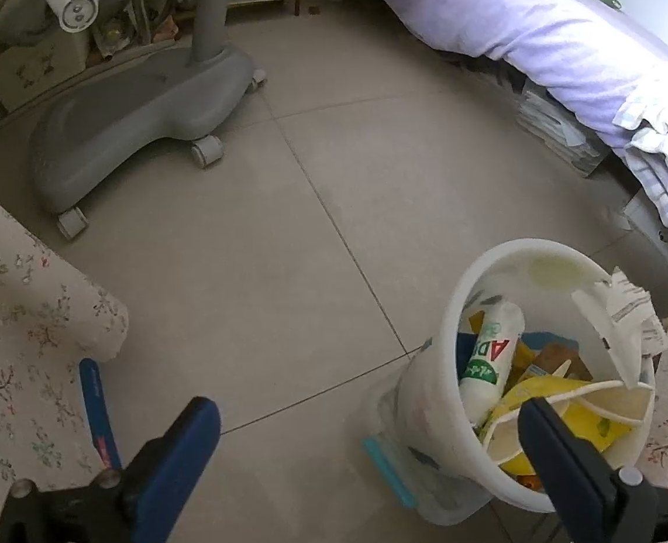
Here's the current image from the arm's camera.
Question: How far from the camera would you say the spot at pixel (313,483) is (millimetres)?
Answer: Approximately 402 millimeters.

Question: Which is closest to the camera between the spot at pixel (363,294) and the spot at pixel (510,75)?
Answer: The spot at pixel (363,294).

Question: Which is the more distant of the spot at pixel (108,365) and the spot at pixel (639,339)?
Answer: The spot at pixel (108,365).

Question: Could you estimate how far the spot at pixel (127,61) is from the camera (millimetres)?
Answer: Approximately 945 millimeters.

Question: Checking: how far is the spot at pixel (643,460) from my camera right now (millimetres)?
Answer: Approximately 149 millimeters.

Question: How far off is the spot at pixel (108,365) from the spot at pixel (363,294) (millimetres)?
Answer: Approximately 418 millimeters.

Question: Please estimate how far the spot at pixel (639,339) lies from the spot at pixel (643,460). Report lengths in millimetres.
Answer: Approximately 86 millimeters.

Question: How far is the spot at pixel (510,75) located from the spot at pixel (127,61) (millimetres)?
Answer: Approximately 1247 millimeters.

